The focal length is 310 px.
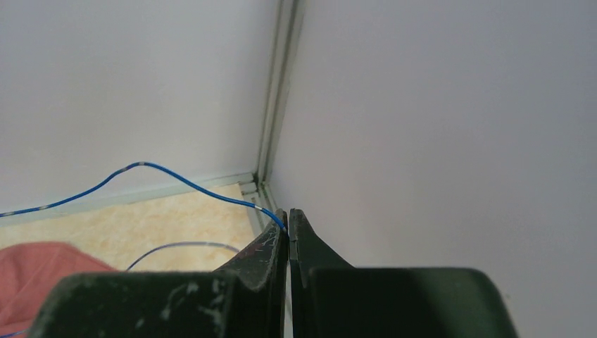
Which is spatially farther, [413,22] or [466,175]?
[413,22]

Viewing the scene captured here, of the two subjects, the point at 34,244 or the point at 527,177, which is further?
the point at 34,244

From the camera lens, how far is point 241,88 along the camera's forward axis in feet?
1.82

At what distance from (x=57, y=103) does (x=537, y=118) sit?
1.910 ft

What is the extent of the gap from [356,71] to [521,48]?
18.6cm

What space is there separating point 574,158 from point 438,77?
114 millimetres

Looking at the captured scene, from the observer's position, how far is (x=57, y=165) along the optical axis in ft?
1.78

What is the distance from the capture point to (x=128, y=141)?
557 mm

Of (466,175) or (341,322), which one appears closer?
(341,322)

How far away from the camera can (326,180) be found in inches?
18.70

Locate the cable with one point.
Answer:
(190, 181)

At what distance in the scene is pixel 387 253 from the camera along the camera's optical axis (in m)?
0.36

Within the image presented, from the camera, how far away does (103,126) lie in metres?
0.51

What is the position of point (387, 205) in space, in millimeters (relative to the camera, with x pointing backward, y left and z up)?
(-344, -100, -39)

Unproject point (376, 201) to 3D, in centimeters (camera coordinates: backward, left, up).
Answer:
(-36.2, -9.3, -3.6)

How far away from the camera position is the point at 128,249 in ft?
1.90

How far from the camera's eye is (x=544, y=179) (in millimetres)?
192

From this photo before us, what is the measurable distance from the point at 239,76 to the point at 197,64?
0.08m
